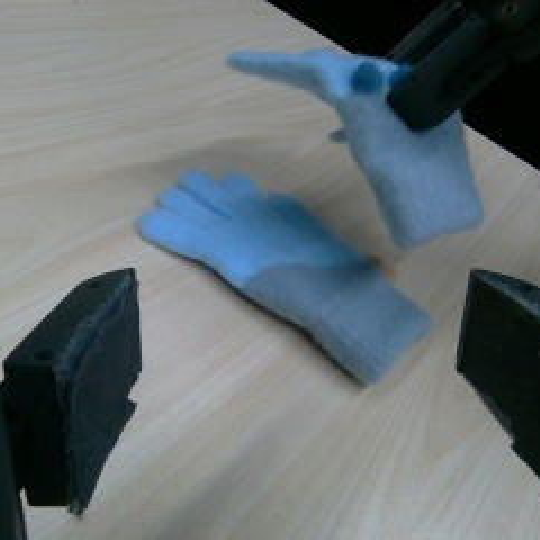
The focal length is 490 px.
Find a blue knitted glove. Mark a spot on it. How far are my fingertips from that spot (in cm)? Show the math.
Where the fingertips would meet: at (303, 298), depth: about 11.2 cm
Blue knitted glove: at (250, 232), depth: about 22.3 cm
Ahead = object depth - fingertip depth = 22.3 - 11.2 = 11.1 cm
Right of the fingertips: about -1.3 cm
Down from the fingertips: about -2.3 cm
Distance = sqrt(ahead^2 + right^2 + down^2) = sqrt(11.1^2 + (-1.3)^2 + (-2.3)^2) = 11.4 cm
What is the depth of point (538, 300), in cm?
8.4
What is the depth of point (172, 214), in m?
0.220
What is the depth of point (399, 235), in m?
0.181
